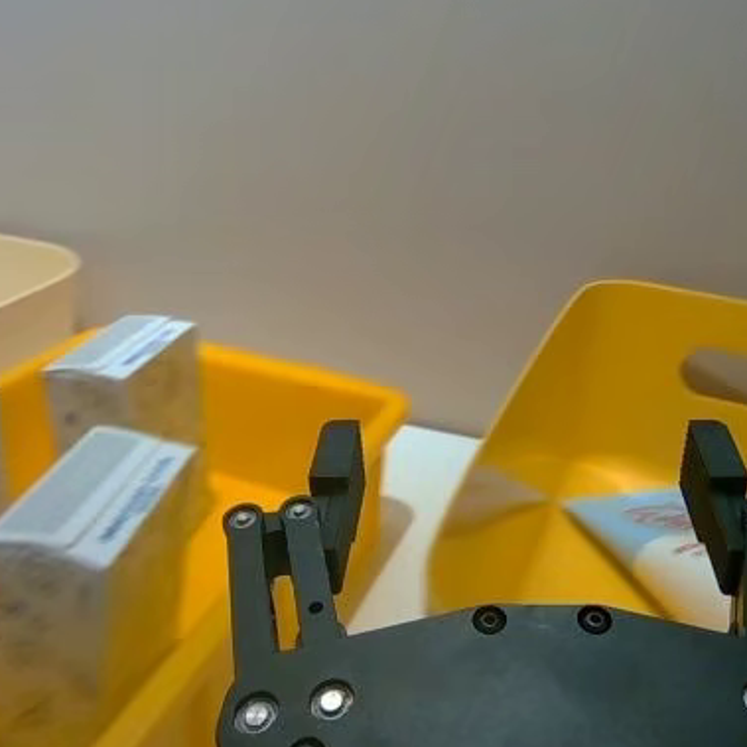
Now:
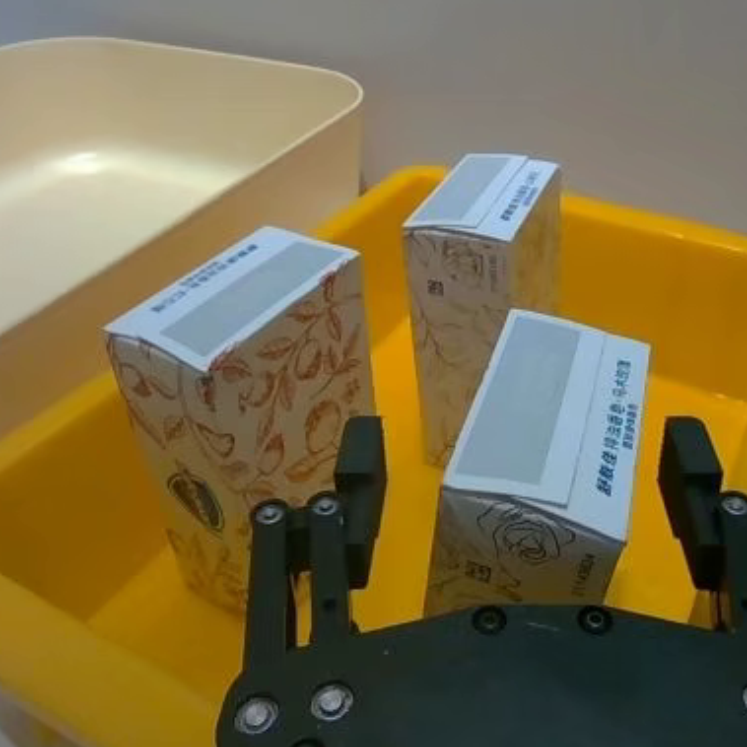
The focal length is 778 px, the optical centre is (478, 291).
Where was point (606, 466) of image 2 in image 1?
[115, 523]
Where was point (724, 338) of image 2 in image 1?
hidden
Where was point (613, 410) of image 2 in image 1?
[139, 490]
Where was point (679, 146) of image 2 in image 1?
[345, 310]
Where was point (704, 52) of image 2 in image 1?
[355, 237]
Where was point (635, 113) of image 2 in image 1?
[309, 284]
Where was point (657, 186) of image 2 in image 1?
[331, 342]
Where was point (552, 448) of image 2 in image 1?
[77, 514]
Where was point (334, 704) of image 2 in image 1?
on the gripper
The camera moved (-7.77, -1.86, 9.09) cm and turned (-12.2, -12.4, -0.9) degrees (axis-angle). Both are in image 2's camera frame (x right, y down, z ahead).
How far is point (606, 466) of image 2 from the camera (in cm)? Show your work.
In image 1: (115, 523)
Lens distortion: small
Corrected for the turn = (115, 523) rotated by (12.2, 12.4, 0.9) degrees = (312, 337)
Shift in x = 312 - 606 = -294 px
Pixels from centre = 312 - 478 = -166 px
Depth = (focal length * move right - pixels from centre * move ahead) / shift = (778 * (-7.77) - (-166) * 9.09) / (-294) = (-6045.06 - (-1508.94)) / (-294) = -4536.12 / (-294) = 15.4 cm
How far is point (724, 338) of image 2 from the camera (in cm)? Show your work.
In image 1: hidden, so can't triangulate
Depth: about 30.7 cm
